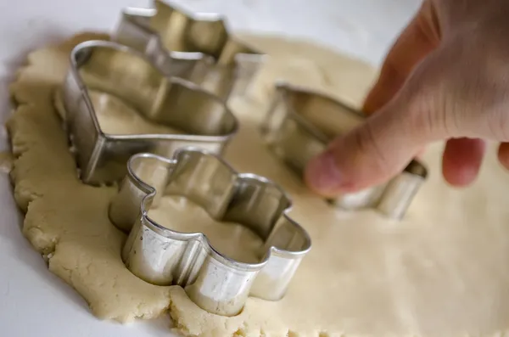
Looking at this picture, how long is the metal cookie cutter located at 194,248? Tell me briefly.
2.0 inches, roughly.
